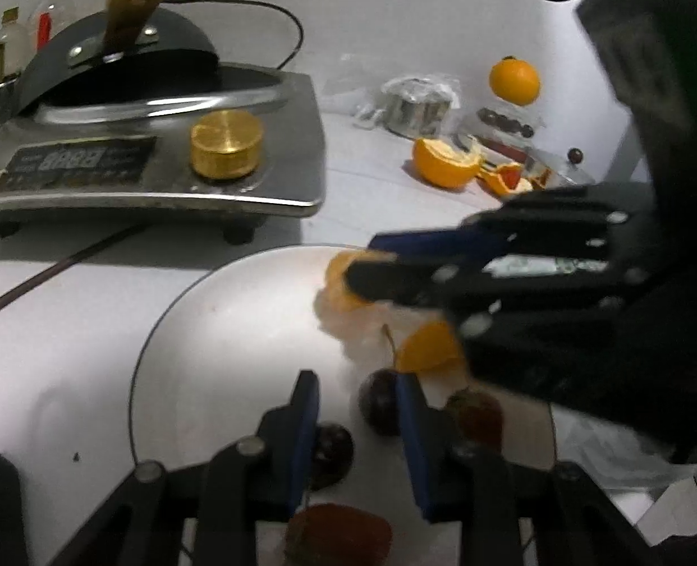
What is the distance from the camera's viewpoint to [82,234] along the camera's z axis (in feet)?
0.66

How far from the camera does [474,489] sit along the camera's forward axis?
0.06 metres

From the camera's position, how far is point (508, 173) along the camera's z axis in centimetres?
42.9

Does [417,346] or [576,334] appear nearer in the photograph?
[576,334]

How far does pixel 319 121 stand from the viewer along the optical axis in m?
0.24

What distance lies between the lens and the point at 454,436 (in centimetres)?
8.2

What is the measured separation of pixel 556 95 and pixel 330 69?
21.54 inches

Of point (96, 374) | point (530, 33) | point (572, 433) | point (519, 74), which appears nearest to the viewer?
point (96, 374)

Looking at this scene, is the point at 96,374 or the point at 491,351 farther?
the point at 96,374

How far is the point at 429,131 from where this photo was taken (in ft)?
1.83

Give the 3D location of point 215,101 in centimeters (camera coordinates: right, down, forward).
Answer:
(-10.0, -13.7, 22.0)

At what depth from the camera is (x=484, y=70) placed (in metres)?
0.57

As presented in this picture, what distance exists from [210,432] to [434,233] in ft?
0.41

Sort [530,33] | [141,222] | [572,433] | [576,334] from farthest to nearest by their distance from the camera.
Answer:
[530,33], [141,222], [572,433], [576,334]

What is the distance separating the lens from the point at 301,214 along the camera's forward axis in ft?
0.57

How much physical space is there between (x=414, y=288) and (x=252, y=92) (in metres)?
0.23

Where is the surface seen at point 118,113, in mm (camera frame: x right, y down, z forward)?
(-163, -122, 182)

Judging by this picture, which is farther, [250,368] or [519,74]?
[519,74]

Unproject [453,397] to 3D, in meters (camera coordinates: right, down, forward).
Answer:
(0.046, 0.050, 0.141)

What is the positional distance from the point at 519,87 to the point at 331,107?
345mm

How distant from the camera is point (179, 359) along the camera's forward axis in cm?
13.2

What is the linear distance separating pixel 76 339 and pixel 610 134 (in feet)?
3.88

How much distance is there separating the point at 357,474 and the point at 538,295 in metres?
0.10
